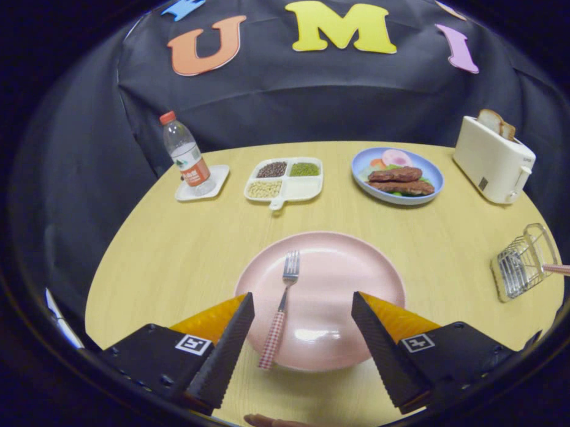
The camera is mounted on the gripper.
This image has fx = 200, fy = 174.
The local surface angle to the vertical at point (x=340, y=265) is 85°.
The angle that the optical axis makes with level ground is 45°.
